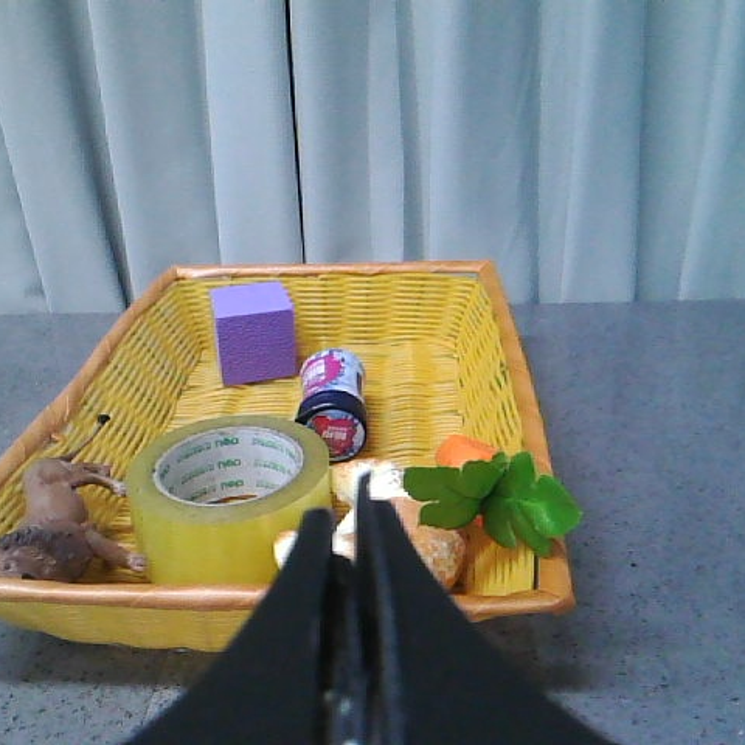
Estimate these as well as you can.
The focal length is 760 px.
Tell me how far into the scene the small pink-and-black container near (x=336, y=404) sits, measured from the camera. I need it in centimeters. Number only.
49.1
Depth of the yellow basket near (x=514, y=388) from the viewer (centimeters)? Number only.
45.6
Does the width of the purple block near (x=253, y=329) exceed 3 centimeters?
Yes.
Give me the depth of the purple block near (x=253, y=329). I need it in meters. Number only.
0.582
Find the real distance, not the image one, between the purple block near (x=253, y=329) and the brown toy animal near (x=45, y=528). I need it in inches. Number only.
9.6
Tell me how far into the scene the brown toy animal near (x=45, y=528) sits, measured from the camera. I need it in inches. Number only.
14.9
